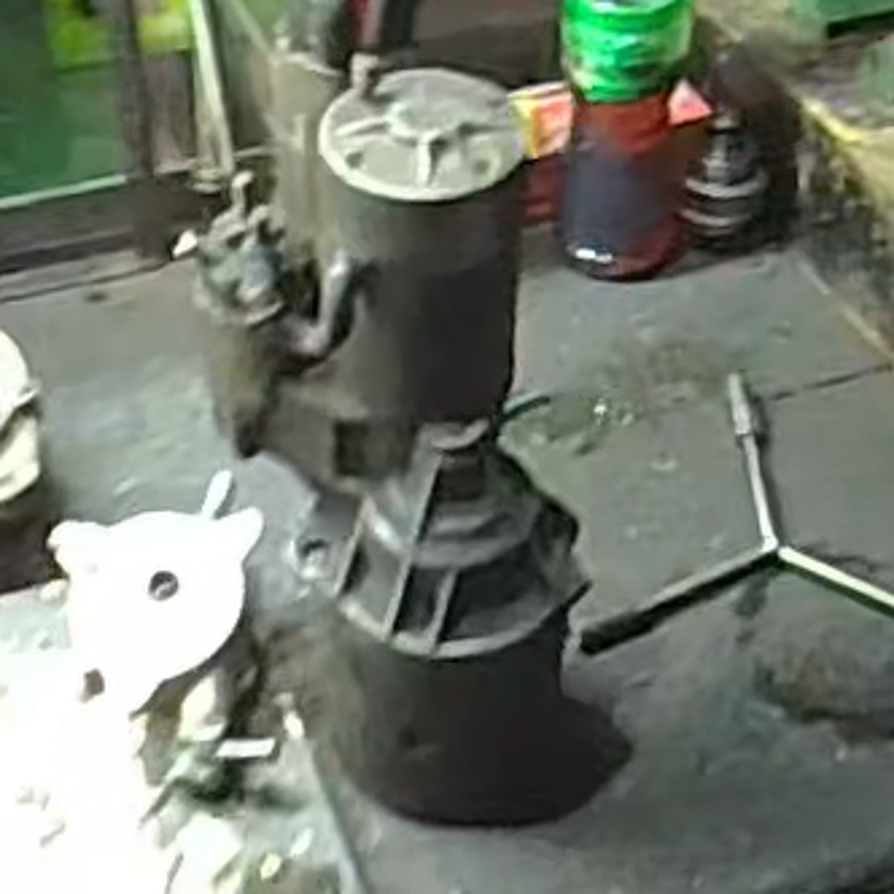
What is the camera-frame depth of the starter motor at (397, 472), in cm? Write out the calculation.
Opposite edges: (316, 61), (421, 821)
True size across the line of sight ≈ 33.2 cm
Apparent size = √((421 − 316)² + (821 − 61)²) = 767 px
Focal length ≈ 1620 px
Depth = focal length × true size ÷ apparent size = 1620 × 33.2 ÷ 767 = 70.1 cm
